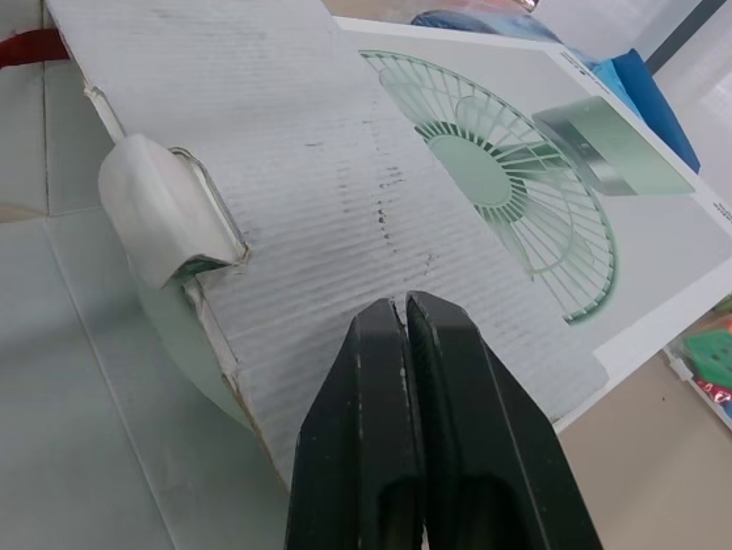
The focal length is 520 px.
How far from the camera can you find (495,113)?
18.1 centimetres

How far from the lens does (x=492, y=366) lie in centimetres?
7.3

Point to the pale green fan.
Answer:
(186, 357)

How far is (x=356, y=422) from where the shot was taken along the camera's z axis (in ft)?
0.211

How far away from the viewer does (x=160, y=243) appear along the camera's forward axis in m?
0.090

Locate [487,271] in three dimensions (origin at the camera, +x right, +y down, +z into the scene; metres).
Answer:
(0.030, -0.001, 0.128)

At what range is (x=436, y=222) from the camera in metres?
0.132

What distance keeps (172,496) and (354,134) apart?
109mm

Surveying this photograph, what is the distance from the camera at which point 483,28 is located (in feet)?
1.208

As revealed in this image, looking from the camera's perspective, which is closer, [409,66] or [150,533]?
[150,533]

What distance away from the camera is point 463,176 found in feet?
0.502

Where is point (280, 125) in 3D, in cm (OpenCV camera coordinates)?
(-2.2, -3.8, 12.8)

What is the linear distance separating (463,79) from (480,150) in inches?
1.59

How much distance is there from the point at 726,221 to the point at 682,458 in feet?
0.352

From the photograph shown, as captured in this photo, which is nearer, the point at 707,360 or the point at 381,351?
the point at 381,351

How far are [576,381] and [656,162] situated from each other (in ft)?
0.472

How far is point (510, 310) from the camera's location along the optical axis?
0.124 meters
